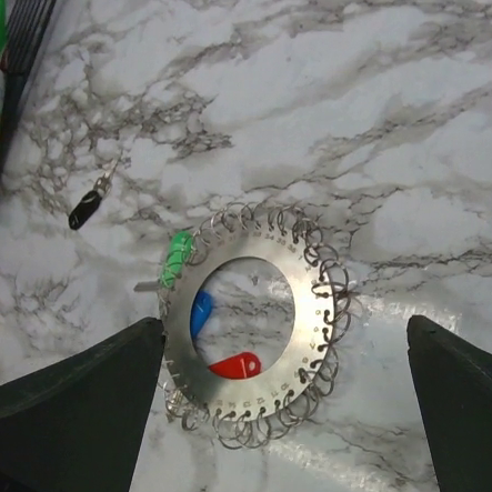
What's the spacing between the jaw tips and the red key?
A. 310 mm
B. 161 mm
C. 84 mm
D. 596 mm
=> B
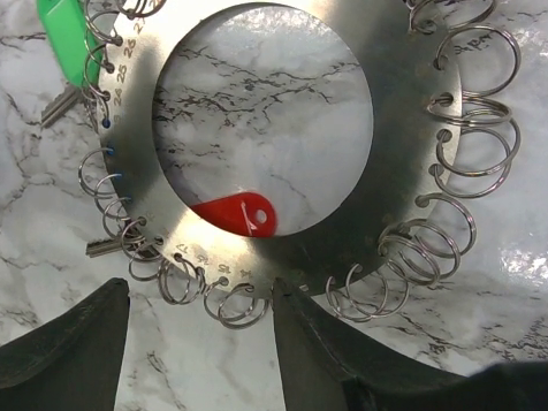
What's the spacing between the jaw tips and the green key?
A. 141 mm
B. 250 mm
C. 80 mm
D. 441 mm
=> A
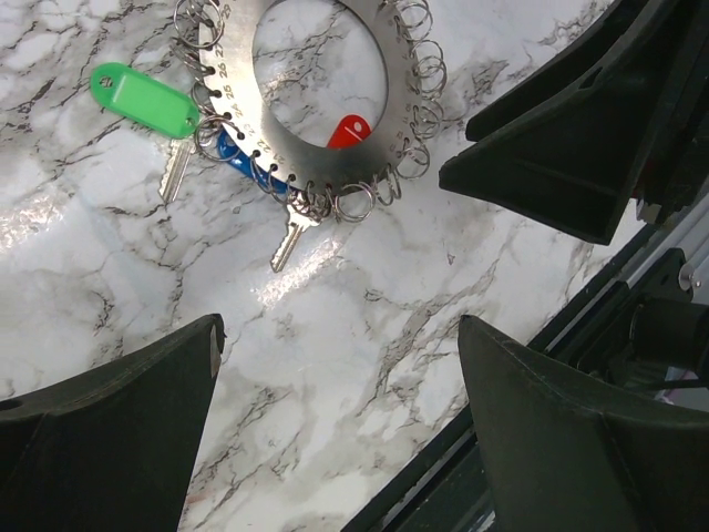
What's the spacing between the jaw tips and the green-tagged key at column 122, row 89?
A. 311 mm
B. 615 mm
C. 157 mm
=> C
